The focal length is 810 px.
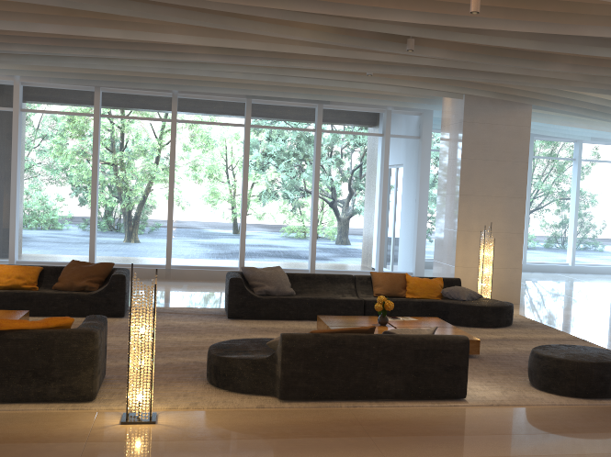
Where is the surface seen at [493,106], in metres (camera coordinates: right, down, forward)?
(3.25, -2.10, 13.88)

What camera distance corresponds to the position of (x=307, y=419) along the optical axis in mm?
6415

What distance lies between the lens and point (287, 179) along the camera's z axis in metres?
16.1

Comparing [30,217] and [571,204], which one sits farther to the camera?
[571,204]

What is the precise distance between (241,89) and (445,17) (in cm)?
756

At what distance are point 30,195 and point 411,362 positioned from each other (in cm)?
1050

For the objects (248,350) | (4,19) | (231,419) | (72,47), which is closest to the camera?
(231,419)

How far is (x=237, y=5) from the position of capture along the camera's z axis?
318 inches

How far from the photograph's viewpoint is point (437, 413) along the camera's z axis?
672 centimetres

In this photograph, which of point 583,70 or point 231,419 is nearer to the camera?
point 231,419

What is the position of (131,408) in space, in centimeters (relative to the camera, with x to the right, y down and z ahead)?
(-132, 138, 636)

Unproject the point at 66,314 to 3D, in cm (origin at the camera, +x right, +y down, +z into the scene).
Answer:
(-306, 111, 1076)

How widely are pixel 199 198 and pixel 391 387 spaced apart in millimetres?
9543

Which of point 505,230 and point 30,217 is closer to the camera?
point 505,230

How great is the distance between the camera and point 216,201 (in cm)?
1593

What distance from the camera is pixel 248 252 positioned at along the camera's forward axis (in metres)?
16.1

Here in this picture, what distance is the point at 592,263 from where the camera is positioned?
2128 centimetres

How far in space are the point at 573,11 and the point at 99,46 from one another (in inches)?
253

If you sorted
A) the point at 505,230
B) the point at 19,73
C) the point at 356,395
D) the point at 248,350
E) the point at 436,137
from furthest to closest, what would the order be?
1. the point at 436,137
2. the point at 19,73
3. the point at 505,230
4. the point at 248,350
5. the point at 356,395

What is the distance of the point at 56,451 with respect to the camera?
5.51 m

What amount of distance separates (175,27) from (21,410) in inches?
204

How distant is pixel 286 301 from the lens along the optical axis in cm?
1116

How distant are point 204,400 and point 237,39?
192 inches
